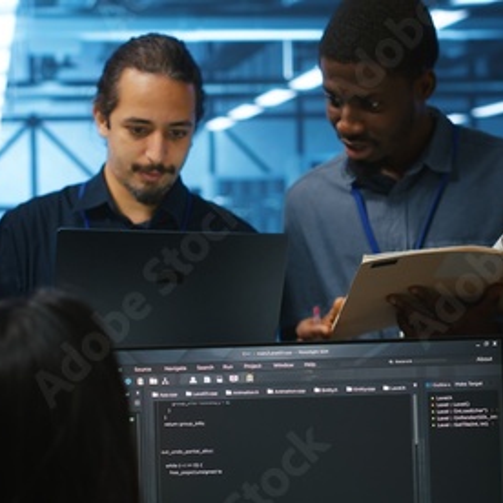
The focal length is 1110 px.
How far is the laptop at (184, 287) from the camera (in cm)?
175.6
